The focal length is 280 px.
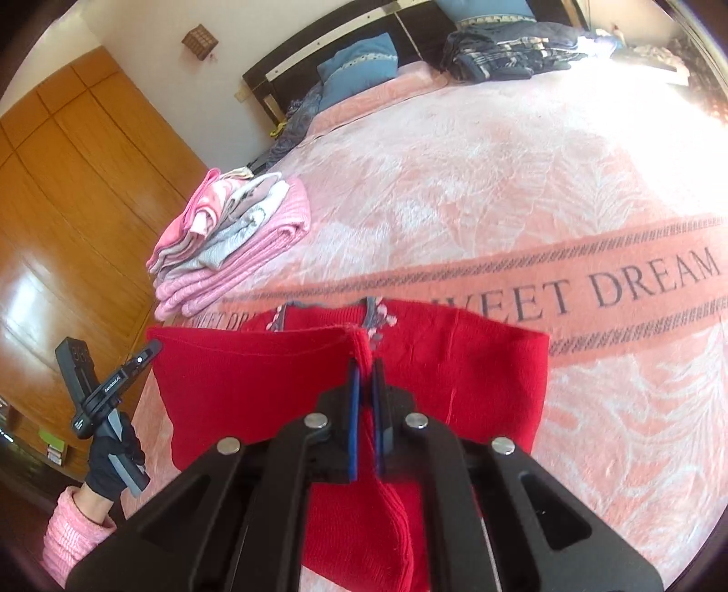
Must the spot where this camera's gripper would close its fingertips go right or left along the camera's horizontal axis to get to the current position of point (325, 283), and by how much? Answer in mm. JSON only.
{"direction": "left", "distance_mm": 61}

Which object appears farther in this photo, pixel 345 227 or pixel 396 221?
pixel 345 227

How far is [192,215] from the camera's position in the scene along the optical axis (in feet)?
1.550

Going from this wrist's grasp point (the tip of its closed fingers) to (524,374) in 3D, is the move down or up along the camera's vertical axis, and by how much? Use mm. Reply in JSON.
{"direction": "down", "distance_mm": 22}

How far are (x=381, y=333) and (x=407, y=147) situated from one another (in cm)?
47.5

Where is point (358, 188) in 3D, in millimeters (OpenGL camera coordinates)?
(-15, 231, -557)

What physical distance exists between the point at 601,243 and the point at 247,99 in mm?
1976

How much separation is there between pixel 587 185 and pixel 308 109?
1199 mm

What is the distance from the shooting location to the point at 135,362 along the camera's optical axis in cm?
25.1

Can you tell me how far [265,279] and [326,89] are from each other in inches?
43.15

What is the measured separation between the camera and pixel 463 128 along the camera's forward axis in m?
0.515

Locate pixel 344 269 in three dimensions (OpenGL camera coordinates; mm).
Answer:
(-31, 43, -415)

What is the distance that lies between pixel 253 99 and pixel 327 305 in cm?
175.6

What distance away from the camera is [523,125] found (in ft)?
1.371

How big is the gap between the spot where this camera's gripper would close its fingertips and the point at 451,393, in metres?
0.123

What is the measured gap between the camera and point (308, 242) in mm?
528

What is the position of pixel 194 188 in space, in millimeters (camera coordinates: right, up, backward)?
(-1338, 862, -1772)

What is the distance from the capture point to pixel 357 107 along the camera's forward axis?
95.4cm

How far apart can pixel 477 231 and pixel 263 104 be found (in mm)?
1693

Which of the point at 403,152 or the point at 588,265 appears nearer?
the point at 588,265

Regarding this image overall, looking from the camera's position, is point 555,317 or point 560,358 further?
point 555,317

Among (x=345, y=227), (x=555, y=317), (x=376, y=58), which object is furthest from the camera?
(x=376, y=58)

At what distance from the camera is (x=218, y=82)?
4.096 feet

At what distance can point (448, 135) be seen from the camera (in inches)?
20.57

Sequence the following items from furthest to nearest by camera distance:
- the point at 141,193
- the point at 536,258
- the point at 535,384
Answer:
the point at 141,193 > the point at 536,258 > the point at 535,384

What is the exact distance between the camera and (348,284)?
0.390 m

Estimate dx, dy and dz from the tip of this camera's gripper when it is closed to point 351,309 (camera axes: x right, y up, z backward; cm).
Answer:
(-1.8, 2.3, -21.5)
